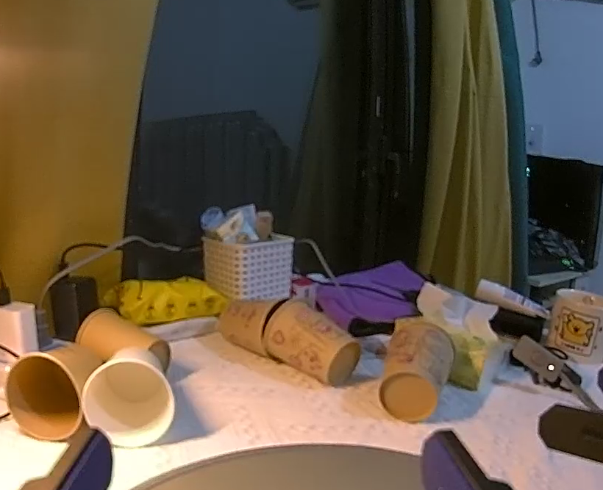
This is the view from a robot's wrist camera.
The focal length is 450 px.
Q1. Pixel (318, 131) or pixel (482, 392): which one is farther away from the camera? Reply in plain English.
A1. I think pixel (318, 131).

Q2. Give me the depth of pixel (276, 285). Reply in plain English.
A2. Roughly 2.0 ft.

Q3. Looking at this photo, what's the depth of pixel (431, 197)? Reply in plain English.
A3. Approximately 4.0 ft.

